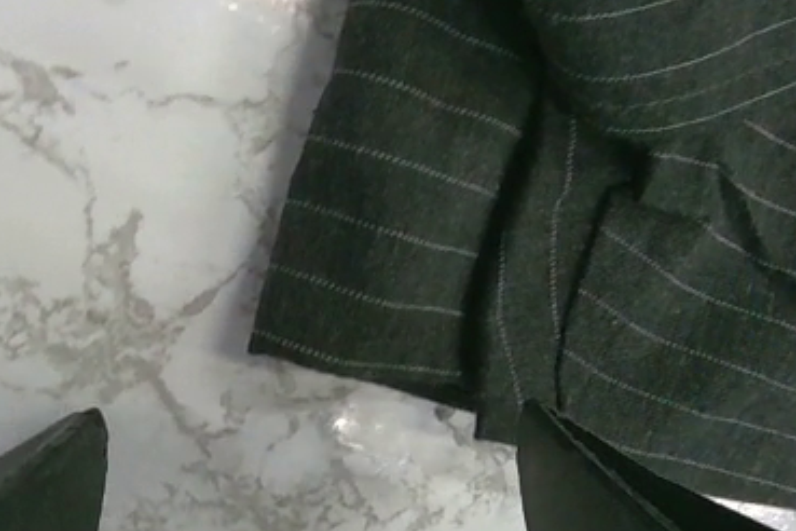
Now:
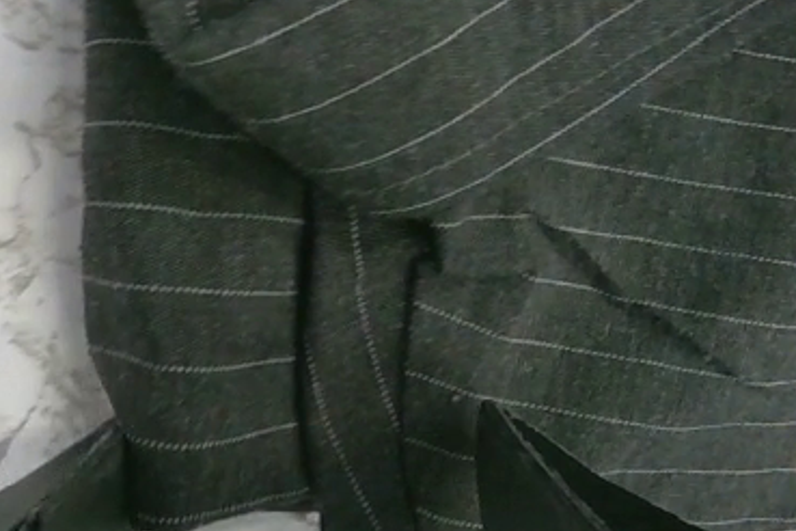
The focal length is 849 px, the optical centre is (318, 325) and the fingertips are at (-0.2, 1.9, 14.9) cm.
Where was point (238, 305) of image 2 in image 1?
[456, 193]
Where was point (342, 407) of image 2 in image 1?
[515, 310]
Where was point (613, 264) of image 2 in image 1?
[767, 231]
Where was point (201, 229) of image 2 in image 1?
[442, 119]
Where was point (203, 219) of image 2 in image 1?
[446, 110]
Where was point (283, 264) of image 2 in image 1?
[496, 168]
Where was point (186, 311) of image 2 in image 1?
[416, 187]
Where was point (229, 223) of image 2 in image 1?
[466, 119]
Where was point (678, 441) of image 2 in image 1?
[790, 402]
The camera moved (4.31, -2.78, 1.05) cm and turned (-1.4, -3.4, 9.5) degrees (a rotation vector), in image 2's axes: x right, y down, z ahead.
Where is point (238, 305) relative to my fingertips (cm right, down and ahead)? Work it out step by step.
In image 1: (456, 193)
Lens distortion: small
With the camera's turn undone = (456, 193) rotated by (1.4, 3.4, -9.5) degrees = (483, 145)
Parallax in x = 483 - 238 = 245 px
Pixels from centre = 483 - 318 = 165 px
Depth = (focal length · move right - pixels from centre · move ahead) / parallax = (849 · 4.31 - 165 · 1.05) / 245 = (3659.19 - 173.25) / 245 = 3485.94 / 245 = 14.2 cm
Right of the camera = (x - centre x) · depth / focal length = (238 - 318) · 14.2 / 849 = -1.3 cm
Down from the camera = (y - centre y) · depth / focal length = (305 - 325) · 14.2 / 849 = -0.3 cm
From the fingertips = (right, down, depth) - fingertips = (-1.3, -0.3, 14.2) - (-0.2, 1.9, 14.9) = (-1.1, -2.2, -0.7) cm
Would closing now pinch that exact spot? no
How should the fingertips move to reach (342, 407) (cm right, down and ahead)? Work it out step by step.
In image 1: (515, 310)
Lens distortion: small
With the camera's turn undone = (515, 310) rotated by (1.4, 3.4, -9.5) degrees = (562, 252)
Parallax in x = 562 - 342 = 220 px
Pixels from centre = 562 - 318 = 244 px
Depth = (focal length · move right - pixels from centre · move ahead) / parallax = (849 · 4.31 - 244 · 1.05) / 220 = (3659.19 - 256.2) / 220 = 3402.99 / 220 = 15.5 cm
Right of the camera = (x - centre x) · depth / focal length = (342 - 318) · 15.5 / 849 = 0.4 cm
Down from the camera = (y - centre y) · depth / focal length = (407 - 325) · 15.5 / 849 = 1.5 cm
From the fingertips = (right, down, depth) - fingertips = (0.4, 1.5, 15.5) - (-0.2, 1.9, 14.9) = (0.6, -0.4, 0.6) cm
Would closing now pinch that exact spot? maybe
